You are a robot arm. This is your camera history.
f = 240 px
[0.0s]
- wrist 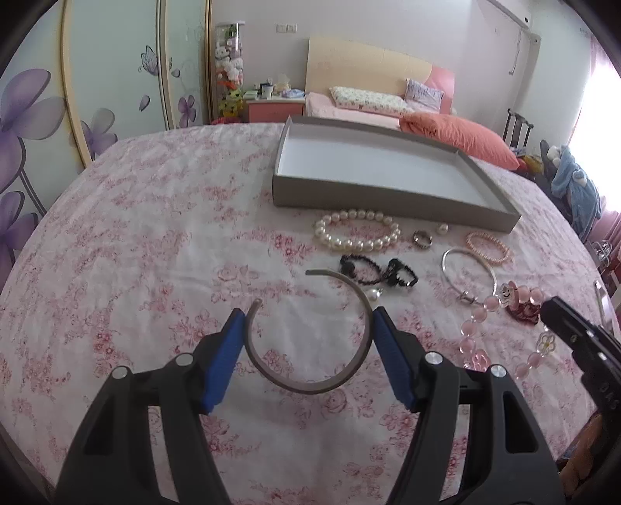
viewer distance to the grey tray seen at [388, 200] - 9 inches
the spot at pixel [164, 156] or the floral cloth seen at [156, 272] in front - the floral cloth seen at [156, 272]
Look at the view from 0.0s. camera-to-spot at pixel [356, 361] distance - 4 inches
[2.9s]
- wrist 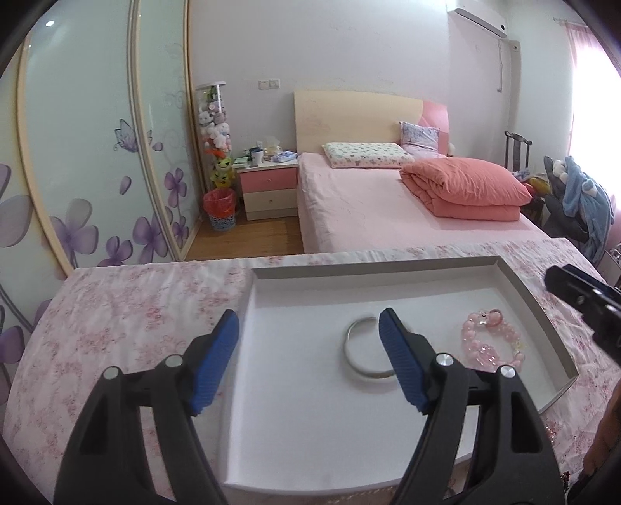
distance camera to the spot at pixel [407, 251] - 13 inches
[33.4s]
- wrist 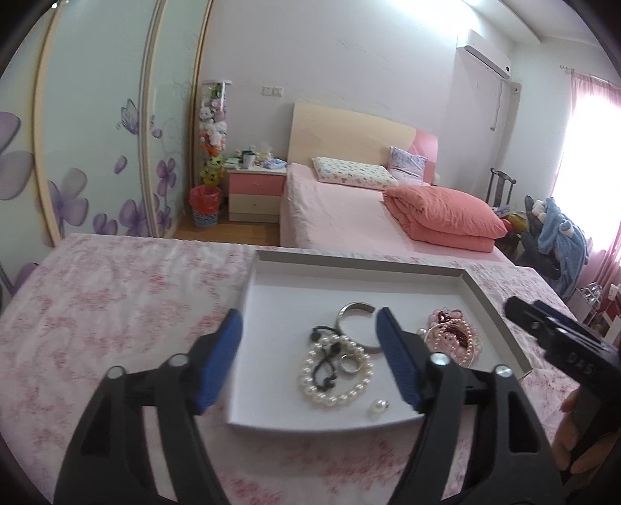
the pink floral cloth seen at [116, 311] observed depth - 8 inches
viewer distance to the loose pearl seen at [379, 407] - 7 inches
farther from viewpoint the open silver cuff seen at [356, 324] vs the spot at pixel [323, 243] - the spot at pixel [323, 243]
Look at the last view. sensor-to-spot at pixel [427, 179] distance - 85 inches
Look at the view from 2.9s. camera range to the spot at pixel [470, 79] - 61 inches
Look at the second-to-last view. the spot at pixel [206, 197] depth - 69 inches
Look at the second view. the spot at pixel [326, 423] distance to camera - 6 inches
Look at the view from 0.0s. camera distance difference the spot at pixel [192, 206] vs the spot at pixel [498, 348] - 3 inches
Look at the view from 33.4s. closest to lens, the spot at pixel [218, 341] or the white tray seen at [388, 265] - the spot at pixel [218, 341]
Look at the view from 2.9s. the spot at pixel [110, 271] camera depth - 12 inches
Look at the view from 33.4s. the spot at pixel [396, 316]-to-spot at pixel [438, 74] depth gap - 54 inches
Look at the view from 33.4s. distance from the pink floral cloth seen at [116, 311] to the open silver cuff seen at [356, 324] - 11 inches
